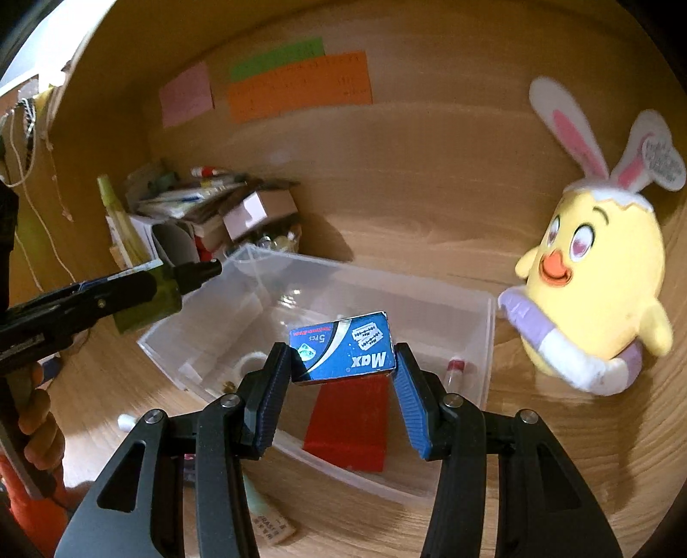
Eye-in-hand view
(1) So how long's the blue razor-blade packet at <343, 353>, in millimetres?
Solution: Somewhere around 42 millimetres.
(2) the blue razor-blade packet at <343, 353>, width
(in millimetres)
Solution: I'd estimate 27 millimetres.
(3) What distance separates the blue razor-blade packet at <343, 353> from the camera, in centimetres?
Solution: It's about 11.2 centimetres away.
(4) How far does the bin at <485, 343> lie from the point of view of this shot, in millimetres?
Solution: The depth is 156 millimetres.
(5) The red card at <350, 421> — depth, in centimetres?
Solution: About 17.1 centimetres from the camera.
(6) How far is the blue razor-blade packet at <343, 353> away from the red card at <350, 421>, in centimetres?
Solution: That's roughly 9.0 centimetres.
